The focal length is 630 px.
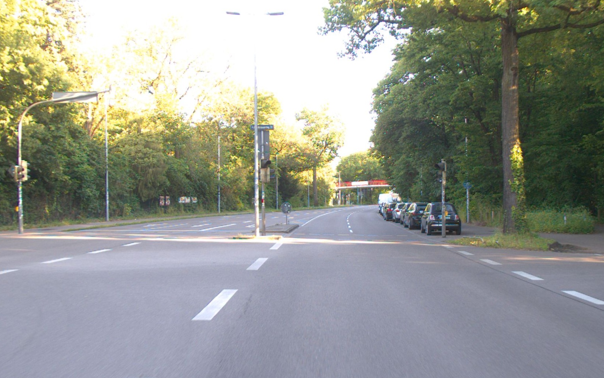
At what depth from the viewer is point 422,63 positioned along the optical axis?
113 feet

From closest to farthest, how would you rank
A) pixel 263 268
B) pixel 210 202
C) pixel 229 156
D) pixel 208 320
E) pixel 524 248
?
pixel 208 320
pixel 263 268
pixel 524 248
pixel 210 202
pixel 229 156

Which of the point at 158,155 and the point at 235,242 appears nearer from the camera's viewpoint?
the point at 235,242

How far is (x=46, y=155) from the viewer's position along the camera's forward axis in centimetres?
3426

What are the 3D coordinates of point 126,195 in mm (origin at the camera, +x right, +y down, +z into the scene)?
(-14251, 554, 52474)

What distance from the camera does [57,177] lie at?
36.1 metres

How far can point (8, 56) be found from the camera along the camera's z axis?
30.9m

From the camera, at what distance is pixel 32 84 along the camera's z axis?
31811 mm

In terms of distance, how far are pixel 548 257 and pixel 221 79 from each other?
2132 inches

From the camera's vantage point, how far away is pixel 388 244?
22.1 m

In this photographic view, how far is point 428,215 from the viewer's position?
3009 centimetres

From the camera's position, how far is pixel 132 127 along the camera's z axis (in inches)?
2101

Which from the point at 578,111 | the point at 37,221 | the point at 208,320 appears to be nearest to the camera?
the point at 208,320

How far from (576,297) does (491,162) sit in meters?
29.1

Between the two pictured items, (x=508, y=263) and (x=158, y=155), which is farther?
(x=158, y=155)

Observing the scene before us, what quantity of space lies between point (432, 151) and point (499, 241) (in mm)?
31494

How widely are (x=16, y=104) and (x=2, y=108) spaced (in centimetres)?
74

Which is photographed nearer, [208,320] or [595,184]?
[208,320]

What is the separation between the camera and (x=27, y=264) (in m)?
15.0

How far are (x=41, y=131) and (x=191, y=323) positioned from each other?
92.0 ft

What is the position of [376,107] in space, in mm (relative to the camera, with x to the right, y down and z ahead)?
(6097, -6334, 51450)

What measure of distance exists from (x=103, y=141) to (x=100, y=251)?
93.7 ft

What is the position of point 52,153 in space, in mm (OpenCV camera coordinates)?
(-13664, -1824, 35551)
